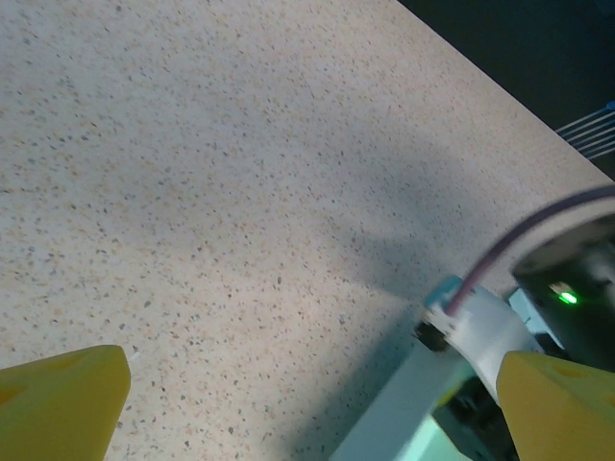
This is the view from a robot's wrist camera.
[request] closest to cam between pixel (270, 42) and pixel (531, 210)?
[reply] pixel (270, 42)
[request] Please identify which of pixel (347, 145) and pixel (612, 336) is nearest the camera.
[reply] pixel (612, 336)
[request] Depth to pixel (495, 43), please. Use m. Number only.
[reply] 0.516
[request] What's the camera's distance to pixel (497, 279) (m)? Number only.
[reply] 0.438
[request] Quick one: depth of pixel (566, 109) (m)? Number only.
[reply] 0.597
